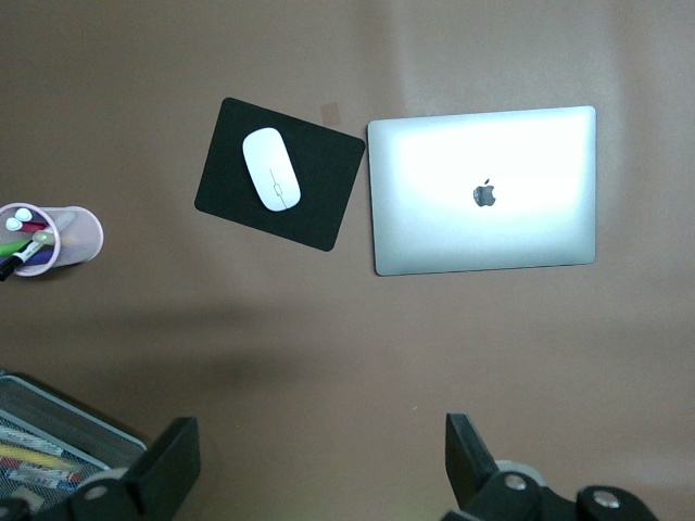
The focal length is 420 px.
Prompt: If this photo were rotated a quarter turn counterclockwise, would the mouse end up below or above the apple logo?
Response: below

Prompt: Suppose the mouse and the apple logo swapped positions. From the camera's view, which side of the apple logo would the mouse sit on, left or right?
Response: right

